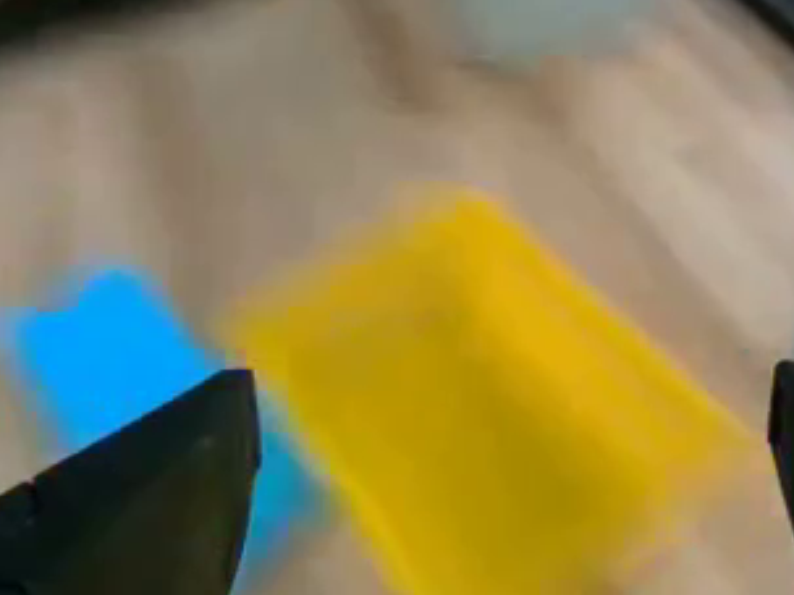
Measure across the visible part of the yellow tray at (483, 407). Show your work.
True size ≈ 15.7 cm
Edges: (348, 249), (625, 575)
Size in the image = sqrt((625 - 348)^2 + (575 - 249)^2) = 428 px
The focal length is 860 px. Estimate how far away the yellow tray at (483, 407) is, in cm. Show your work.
Distance = focal length * true size / size in the image = 860 * 15.7 / 428 = 31.5 cm
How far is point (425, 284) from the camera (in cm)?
35.4
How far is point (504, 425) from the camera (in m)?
0.34
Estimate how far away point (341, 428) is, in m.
0.35
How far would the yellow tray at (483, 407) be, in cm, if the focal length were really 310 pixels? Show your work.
Distance = focal length * true size / size in the image = 310 * 15.7 / 428 = 11.4 cm
